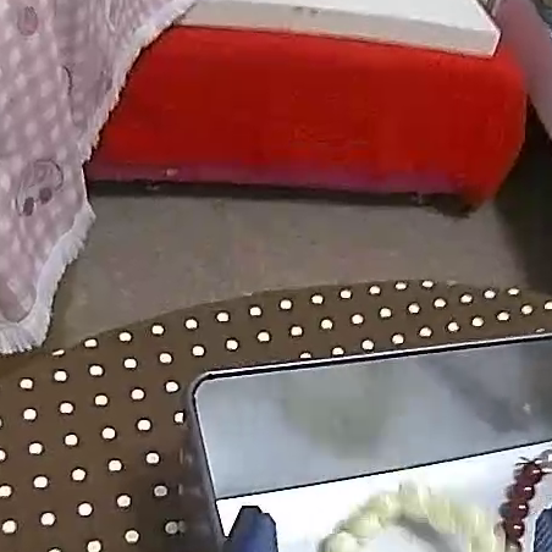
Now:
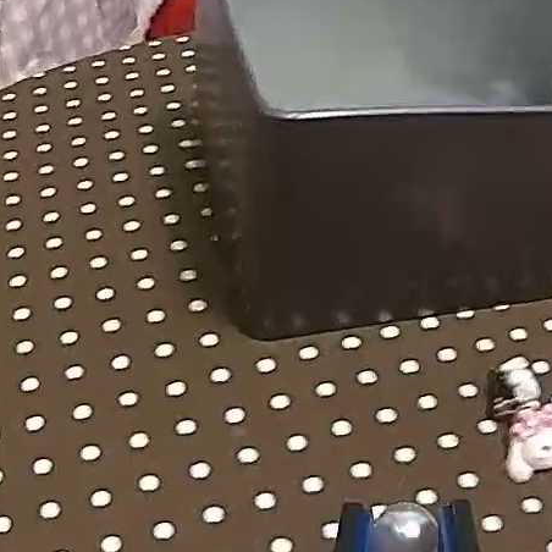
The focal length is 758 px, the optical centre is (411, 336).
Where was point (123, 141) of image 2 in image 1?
[101, 523]
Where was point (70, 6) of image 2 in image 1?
[36, 99]
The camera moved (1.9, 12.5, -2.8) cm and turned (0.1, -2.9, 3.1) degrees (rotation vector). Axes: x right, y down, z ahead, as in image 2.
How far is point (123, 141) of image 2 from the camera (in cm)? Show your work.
Same point in image 1: (101, 523)
Lens distortion: too large to triangulate
Estimated depth ≈ 23.5 cm
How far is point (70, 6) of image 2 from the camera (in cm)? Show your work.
Same point in image 1: (36, 99)
Lens distortion: too large to triangulate
Estimated depth ≈ 60.7 cm
